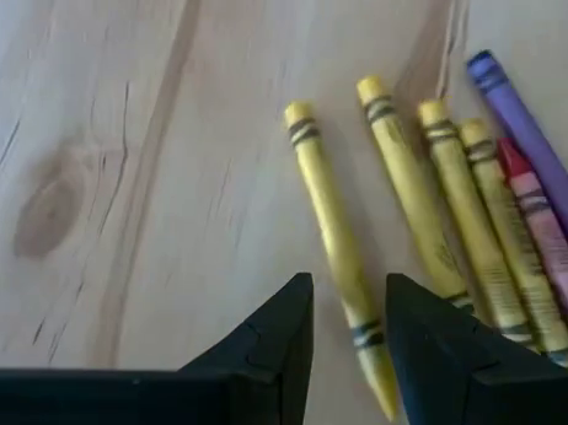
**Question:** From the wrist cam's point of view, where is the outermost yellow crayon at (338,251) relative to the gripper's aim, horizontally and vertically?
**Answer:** Left by 0.4 cm; up by 1.1 cm

